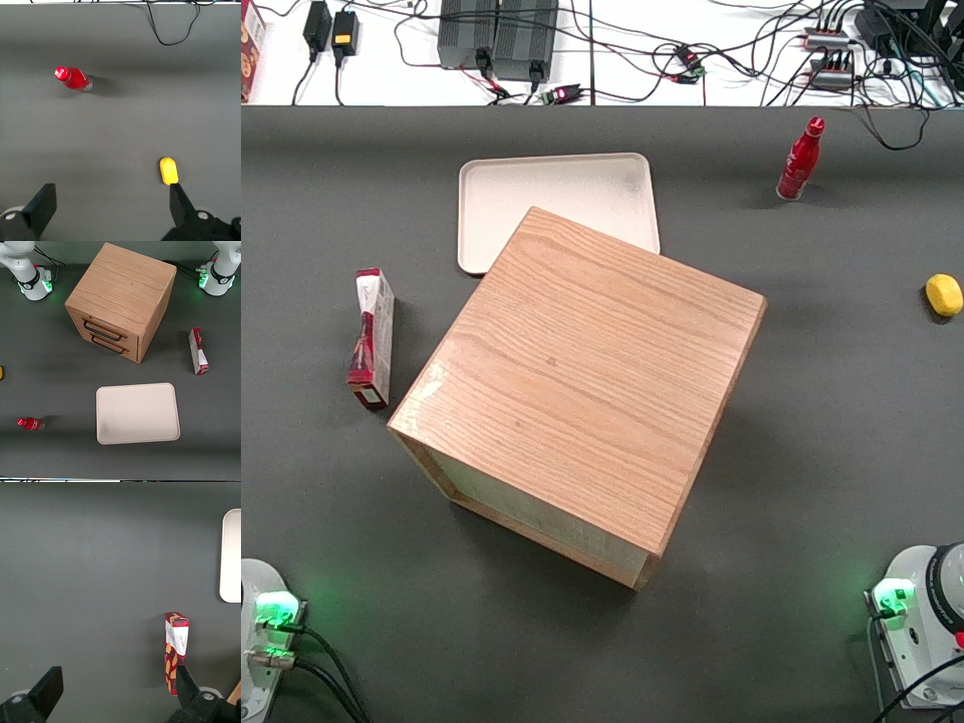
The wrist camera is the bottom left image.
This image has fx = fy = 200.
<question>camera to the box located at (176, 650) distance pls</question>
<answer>49.4 cm</answer>
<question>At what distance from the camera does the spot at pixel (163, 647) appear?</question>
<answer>59.7 cm</answer>
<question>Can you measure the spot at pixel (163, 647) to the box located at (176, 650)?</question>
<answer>10.6 cm</answer>
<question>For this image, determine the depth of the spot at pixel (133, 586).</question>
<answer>58.2 cm</answer>
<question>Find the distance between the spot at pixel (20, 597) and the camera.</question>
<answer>61.0 cm</answer>
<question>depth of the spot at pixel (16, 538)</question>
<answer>59.1 cm</answer>
